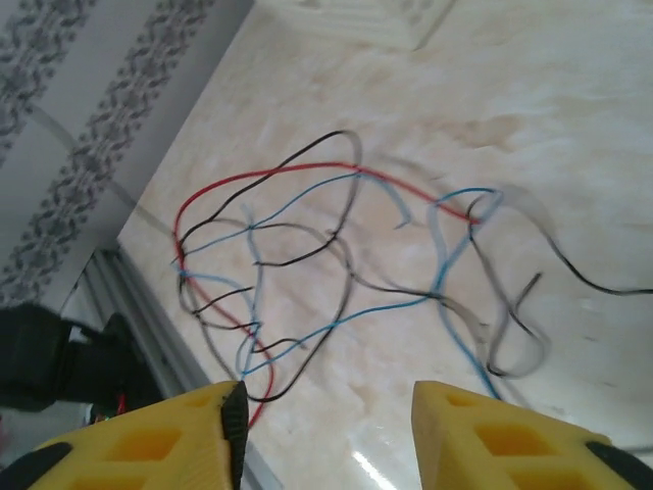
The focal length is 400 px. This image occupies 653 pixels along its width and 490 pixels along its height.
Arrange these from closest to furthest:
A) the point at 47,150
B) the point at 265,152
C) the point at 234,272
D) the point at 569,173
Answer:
the point at 569,173 → the point at 234,272 → the point at 265,152 → the point at 47,150

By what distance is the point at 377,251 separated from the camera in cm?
29.1

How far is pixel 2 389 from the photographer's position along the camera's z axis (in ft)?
1.112

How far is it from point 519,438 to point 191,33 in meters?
0.751

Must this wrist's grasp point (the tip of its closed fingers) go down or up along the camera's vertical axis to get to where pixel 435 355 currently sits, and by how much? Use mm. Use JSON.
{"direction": "down", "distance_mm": 27}

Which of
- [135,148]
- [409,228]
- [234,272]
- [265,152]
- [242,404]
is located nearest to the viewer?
[242,404]

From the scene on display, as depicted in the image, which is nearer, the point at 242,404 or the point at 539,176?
the point at 242,404

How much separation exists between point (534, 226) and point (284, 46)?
1.362 ft

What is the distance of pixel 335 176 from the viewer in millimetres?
352

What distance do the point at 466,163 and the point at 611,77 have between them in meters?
0.091

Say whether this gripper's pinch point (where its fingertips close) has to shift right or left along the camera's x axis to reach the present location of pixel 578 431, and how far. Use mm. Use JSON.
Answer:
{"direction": "right", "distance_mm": 42}

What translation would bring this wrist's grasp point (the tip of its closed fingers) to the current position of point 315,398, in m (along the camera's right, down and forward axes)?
(-0.008, 0.068, 0.184)

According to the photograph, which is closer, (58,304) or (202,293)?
(202,293)

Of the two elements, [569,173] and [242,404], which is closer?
[242,404]

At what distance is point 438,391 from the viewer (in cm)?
8.2

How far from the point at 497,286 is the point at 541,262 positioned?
0.026m

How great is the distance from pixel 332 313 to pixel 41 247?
57.6cm

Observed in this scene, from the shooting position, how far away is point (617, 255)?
19.4cm

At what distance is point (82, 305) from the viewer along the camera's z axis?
2.074 feet

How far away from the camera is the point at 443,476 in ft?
0.244

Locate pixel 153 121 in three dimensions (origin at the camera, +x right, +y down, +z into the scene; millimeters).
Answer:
(-292, -215, 672)

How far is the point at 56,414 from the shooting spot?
55.3 centimetres

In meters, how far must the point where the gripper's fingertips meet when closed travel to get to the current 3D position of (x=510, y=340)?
0.153

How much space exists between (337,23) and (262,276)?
0.837ft

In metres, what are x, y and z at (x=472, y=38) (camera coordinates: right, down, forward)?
(0.113, -0.163, 0.307)

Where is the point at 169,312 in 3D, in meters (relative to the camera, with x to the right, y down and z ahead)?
(-0.175, 0.071, 0.446)

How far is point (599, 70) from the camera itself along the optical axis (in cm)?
23.4
